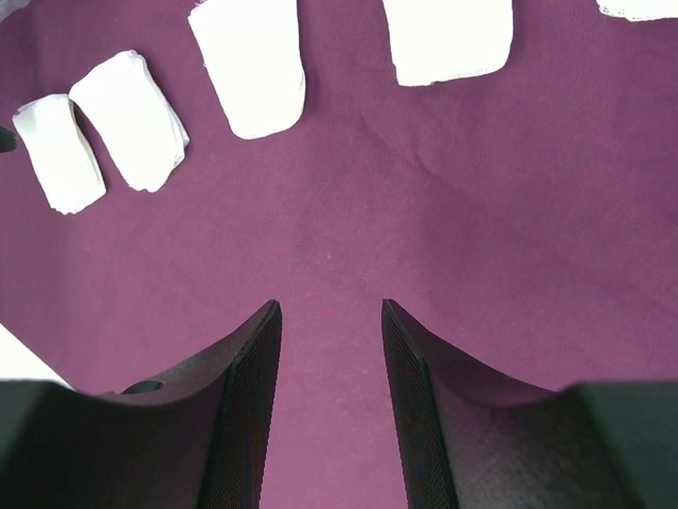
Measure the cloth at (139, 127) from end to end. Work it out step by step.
True span ≈ 7.1 cm
Edge pixels: (98, 65), (170, 172)
Span in the image = sqrt((170 - 98)^2 + (172 - 65)^2) = 129 px
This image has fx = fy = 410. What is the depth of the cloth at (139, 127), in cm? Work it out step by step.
Distance = focal length * true span / span in the image = 410 * 7.1 / 129 = 22.6 cm
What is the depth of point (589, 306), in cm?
19.0
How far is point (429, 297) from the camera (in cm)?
21.6
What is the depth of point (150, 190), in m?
0.258
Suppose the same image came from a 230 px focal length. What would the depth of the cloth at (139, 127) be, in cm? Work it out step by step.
Distance = focal length * true span / span in the image = 230 * 7.1 / 129 = 12.7 cm
